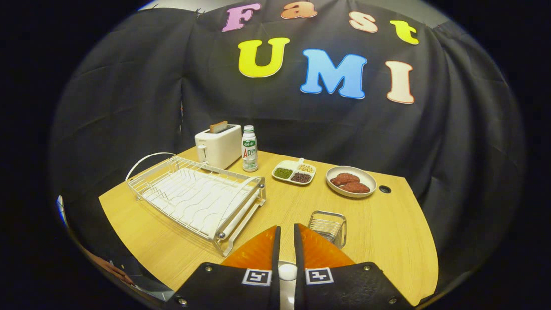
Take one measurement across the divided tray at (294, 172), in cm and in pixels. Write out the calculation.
Actual size: about 16.6 cm
Opposite edges: (276, 165), (314, 175)
Size in pixels = sqrt((314 - 276)^2 + (175 - 165)^2) = 39 px
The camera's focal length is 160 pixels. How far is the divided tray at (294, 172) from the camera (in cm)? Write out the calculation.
Distance from the camera = focal length * actual size / size in pixels = 160 * 16.6 / 39 = 68.1 cm
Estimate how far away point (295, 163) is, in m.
0.722
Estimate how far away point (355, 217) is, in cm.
42.3
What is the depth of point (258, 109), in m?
0.847
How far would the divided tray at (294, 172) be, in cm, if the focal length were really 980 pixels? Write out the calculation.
Distance from the camera = focal length * actual size / size in pixels = 980 * 16.6 / 39 = 417.1 cm
